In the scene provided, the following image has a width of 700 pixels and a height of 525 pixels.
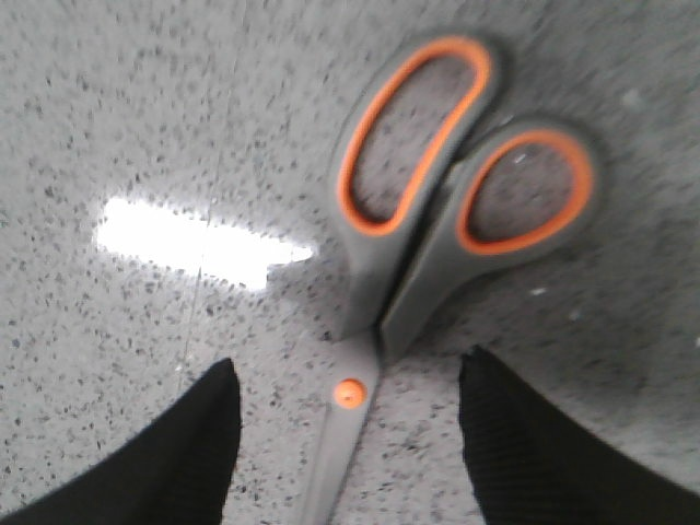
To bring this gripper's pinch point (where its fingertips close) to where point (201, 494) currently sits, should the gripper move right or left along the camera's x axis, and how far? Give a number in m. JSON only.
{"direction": "left", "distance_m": 0.025}

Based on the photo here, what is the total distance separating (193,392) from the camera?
9.8 centimetres

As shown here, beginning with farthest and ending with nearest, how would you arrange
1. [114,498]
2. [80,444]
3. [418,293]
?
[80,444] → [418,293] → [114,498]

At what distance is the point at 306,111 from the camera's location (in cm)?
17.4

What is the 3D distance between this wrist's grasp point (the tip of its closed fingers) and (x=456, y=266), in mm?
66

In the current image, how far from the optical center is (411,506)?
0.188 m

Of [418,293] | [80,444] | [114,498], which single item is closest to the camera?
[114,498]

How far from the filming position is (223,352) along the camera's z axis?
0.186 metres

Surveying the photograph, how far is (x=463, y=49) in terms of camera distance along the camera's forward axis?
0.155 m

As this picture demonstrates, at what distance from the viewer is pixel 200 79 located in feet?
0.576

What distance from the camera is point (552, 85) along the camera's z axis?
0.543 feet

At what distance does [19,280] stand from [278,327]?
3.68 inches

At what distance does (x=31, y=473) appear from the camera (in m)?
0.200

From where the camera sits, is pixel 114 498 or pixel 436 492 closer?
pixel 114 498

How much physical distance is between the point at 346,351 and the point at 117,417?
0.285 ft

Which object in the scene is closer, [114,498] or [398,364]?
[114,498]

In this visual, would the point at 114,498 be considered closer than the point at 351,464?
Yes

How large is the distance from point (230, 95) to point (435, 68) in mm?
67

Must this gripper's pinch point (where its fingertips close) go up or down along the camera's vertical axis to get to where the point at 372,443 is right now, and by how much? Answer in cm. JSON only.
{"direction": "down", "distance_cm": 3.5}

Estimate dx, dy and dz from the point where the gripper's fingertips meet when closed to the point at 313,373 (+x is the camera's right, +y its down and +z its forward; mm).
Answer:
(-15, 10, 67)

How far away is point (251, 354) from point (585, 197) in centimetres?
11.9

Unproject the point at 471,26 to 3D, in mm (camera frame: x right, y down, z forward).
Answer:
(36, -69, 166)

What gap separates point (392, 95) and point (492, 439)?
0.111m

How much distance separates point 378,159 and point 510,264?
0.174 ft

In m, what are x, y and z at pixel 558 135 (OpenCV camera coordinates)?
(0.059, -0.034, 0.156)

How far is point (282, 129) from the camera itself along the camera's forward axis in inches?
6.89

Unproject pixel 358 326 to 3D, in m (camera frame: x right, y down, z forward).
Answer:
(0.001, 0.025, 0.178)
